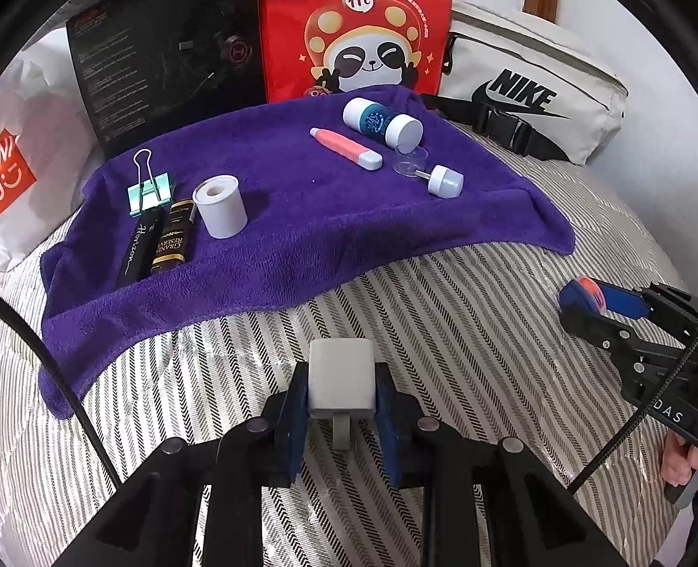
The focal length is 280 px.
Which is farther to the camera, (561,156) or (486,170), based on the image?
(561,156)

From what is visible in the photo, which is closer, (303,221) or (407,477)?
(407,477)

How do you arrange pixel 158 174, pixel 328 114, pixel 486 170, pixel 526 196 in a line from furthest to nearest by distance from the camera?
1. pixel 328 114
2. pixel 158 174
3. pixel 486 170
4. pixel 526 196

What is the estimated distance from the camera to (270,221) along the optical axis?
17.7 cm

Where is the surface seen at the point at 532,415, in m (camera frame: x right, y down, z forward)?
(0.095, 0.066, 0.110)

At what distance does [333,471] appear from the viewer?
99mm

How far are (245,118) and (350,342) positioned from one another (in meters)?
0.248

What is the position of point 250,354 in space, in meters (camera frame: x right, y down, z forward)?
(-0.048, 0.034, 0.129)

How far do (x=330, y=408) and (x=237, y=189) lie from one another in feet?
0.429

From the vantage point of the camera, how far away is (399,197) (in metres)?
0.195

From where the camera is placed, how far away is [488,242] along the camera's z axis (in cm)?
17.8

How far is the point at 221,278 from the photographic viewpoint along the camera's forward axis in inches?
4.65

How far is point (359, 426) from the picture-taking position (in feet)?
0.365

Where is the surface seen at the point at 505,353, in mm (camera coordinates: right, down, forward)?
(84, 36, 132)

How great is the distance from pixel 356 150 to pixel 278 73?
0.148 m

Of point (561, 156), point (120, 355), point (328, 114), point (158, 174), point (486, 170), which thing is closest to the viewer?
point (120, 355)

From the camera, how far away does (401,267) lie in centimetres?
16.3

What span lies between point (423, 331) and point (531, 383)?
68 millimetres

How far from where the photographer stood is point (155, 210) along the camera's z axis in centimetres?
17.2

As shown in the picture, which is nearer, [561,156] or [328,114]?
[328,114]

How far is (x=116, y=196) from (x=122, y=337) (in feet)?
0.521

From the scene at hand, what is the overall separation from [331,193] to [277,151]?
87 millimetres

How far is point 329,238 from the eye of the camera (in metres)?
0.127
